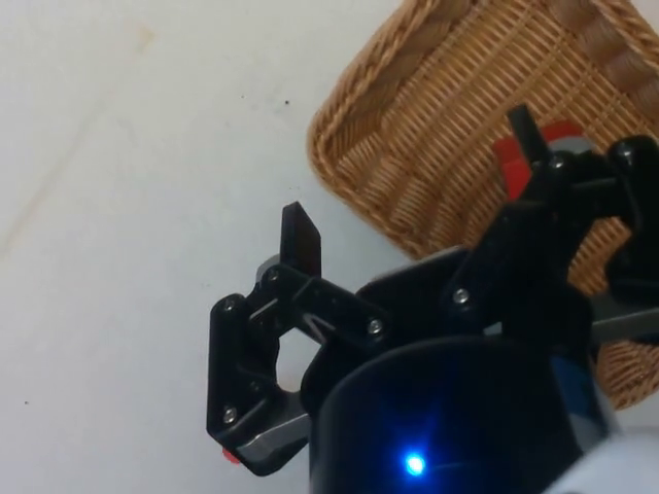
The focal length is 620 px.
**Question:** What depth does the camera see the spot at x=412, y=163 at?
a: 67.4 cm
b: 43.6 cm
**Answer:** b

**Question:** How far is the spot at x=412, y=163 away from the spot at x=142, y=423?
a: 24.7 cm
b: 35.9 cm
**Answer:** b

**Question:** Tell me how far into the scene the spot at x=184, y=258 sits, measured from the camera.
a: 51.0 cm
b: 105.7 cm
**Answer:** a

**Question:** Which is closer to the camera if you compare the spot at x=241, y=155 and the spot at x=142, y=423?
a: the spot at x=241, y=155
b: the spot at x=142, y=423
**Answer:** a

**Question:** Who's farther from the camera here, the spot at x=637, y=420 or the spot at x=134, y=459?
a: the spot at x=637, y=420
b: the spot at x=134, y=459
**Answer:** b

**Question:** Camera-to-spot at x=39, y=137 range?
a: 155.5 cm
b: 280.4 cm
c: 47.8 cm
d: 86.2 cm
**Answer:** c

